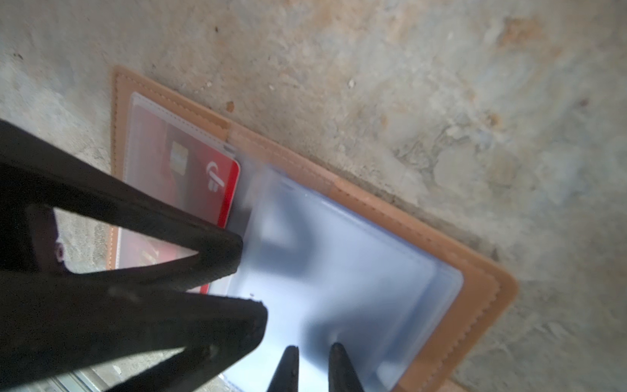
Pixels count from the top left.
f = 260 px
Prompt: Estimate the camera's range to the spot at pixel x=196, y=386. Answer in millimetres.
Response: 64mm

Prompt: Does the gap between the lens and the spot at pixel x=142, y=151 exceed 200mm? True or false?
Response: false

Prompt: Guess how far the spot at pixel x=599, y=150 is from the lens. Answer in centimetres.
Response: 6cm

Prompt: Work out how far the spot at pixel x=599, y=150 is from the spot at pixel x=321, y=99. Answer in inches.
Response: 3in

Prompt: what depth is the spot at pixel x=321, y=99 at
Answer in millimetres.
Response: 86mm

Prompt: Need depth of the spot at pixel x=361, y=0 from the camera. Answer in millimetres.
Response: 77mm

